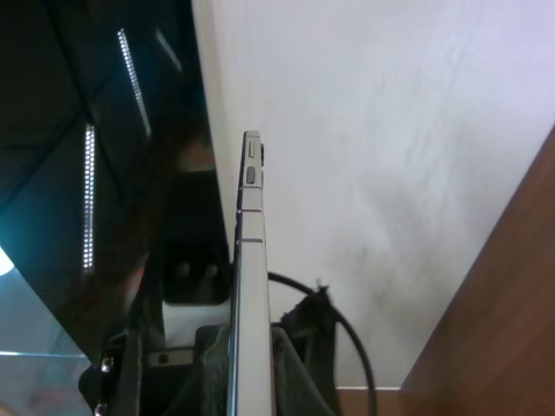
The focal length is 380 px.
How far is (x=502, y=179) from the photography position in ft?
1.58

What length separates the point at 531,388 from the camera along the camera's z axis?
18.12 inches

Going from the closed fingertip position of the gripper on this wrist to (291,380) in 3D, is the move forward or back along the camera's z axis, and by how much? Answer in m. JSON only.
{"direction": "back", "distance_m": 0.029}

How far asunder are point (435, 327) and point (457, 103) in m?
0.48

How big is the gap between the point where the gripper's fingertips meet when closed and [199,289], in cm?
15.0

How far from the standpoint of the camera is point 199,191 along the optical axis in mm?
516

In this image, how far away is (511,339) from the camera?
0.50m

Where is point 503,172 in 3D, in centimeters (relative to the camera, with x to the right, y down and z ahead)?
(27.8, -4.4, 47.5)

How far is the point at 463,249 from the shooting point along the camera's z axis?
575mm

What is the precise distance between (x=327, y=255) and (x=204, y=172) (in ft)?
0.79

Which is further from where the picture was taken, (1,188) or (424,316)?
(424,316)

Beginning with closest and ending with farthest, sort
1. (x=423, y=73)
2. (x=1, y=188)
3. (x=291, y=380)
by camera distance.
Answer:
1. (x=291, y=380)
2. (x=423, y=73)
3. (x=1, y=188)

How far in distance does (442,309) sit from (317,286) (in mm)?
234

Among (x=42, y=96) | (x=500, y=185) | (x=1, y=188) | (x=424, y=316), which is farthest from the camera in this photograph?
(x=424, y=316)

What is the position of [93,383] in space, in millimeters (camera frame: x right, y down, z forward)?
(-144, 137, 284)

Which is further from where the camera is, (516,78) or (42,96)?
(42,96)

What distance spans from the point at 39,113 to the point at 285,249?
382 millimetres

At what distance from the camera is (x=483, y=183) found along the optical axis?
48.7 centimetres

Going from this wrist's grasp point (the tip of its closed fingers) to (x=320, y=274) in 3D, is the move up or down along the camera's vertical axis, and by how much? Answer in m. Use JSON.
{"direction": "down", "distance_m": 0.077}

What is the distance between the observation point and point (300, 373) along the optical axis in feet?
0.22

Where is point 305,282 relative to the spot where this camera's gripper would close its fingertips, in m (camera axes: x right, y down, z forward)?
(0.053, 0.094, 0.559)

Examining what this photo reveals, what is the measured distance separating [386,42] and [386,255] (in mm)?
332

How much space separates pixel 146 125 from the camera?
1.461ft

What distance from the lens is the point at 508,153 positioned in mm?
454

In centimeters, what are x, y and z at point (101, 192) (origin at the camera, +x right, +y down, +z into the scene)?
(-25.4, -2.2, 52.6)

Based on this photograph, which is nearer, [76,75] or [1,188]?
[76,75]

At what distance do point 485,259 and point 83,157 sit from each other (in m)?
0.58
